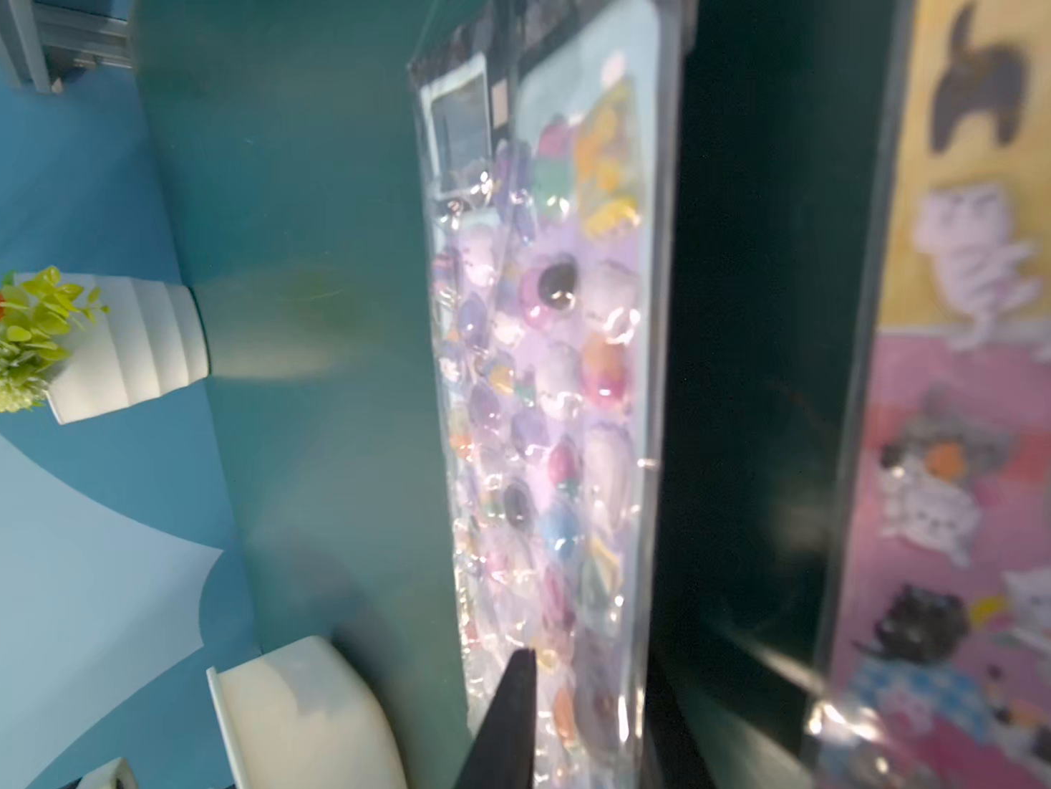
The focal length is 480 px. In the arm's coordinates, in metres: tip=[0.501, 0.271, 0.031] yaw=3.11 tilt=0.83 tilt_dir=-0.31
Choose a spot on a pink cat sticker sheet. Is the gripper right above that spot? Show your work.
Pink cat sticker sheet: at (1032, 714)
Spot straight below the gripper: (585, 694)
Error right in the image ≈ 0.057 m
Error up in the image ≈ 0.030 m, after correcting for the viewing angle (in raw pixels, the point is below the landing spot)
Image right, in the arm's axes = (cos(yaw), sin(yaw)) = (cos(3.11), sin(3.11)) = (-1.000, 0.032)
Image up, in the arm's axes = (-sin(yaw), cos(yaw)) = (-0.032, -1.000)
Move = error right × image right + error up × image up = 0.057 × (-1.000, 0.032) + 0.030 × (-0.032, -1.000) = (-0.058, -0.028) m
Goal = tip + move = (0.501, 0.271) + (-0.058, -0.028) = (0.443, 0.243) m
Distance to move = √((-0.058)² + (-0.028)²) = 0.064 m
Lined up (within 0.02 m)? 0.064 ≥ 0.02, so no
